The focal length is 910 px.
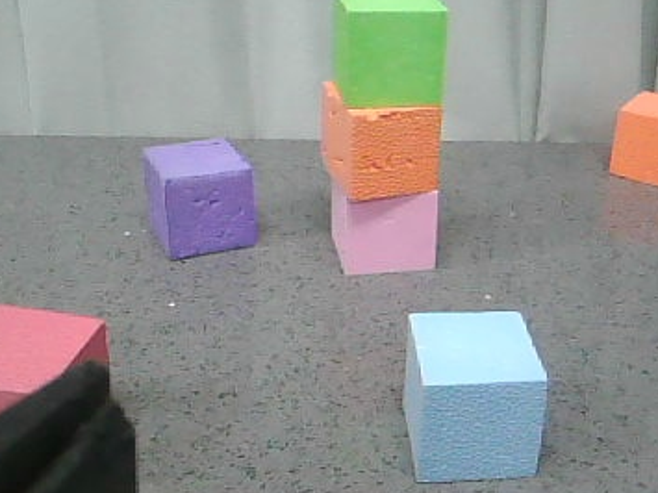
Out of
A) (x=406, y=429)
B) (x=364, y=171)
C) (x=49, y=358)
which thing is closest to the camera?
(x=49, y=358)

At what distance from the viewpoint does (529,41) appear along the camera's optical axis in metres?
0.792

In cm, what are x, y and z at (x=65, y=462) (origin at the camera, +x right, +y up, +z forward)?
(-2.5, -2.0, 9.0)

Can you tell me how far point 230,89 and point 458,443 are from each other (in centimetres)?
46.8

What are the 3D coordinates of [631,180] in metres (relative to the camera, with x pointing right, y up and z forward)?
(0.257, 0.056, 0.753)

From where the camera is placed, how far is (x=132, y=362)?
1.732ft

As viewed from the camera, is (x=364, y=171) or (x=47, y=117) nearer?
(x=364, y=171)

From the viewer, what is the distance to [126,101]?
2.659ft

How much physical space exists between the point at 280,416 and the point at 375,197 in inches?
6.40

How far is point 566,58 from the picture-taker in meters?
0.784

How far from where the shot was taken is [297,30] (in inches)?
30.95

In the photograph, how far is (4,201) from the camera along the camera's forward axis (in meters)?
0.709

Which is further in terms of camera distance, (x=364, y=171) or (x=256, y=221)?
(x=256, y=221)

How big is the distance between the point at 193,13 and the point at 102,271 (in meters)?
0.268

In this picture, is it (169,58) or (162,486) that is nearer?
(162,486)

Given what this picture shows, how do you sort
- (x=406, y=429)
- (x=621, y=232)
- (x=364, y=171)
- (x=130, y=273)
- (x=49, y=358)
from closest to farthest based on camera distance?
1. (x=49, y=358)
2. (x=406, y=429)
3. (x=364, y=171)
4. (x=130, y=273)
5. (x=621, y=232)

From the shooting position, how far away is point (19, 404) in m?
0.091

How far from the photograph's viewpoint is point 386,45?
538 mm

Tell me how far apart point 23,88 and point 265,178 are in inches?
8.90

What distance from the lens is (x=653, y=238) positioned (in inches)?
26.08

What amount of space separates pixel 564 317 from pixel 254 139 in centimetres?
36.4

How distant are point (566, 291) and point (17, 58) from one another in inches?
19.47

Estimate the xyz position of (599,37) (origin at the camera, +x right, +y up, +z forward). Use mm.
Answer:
(237, 184, 778)
